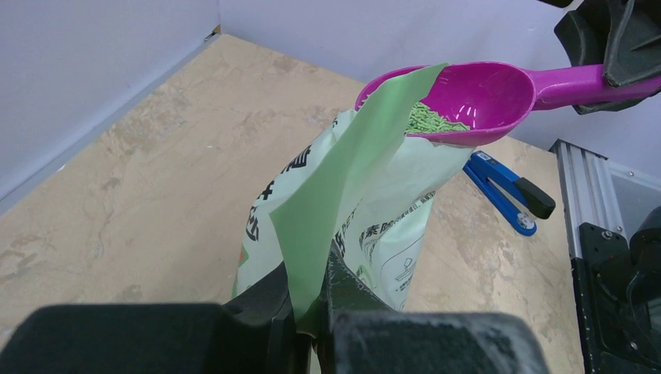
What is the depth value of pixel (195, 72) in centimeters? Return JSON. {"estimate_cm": 59.3}
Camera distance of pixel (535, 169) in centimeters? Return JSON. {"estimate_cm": 60.3}
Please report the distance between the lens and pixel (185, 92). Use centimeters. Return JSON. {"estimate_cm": 55.9}
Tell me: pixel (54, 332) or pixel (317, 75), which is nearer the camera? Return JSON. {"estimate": "pixel (54, 332)"}
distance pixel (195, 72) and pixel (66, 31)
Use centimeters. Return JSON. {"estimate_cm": 19.9}
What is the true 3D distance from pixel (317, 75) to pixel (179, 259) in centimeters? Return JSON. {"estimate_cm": 43.2}
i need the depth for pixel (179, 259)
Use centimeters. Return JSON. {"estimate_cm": 38.8}
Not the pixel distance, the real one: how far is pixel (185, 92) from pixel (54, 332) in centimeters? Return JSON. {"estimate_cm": 59.9}
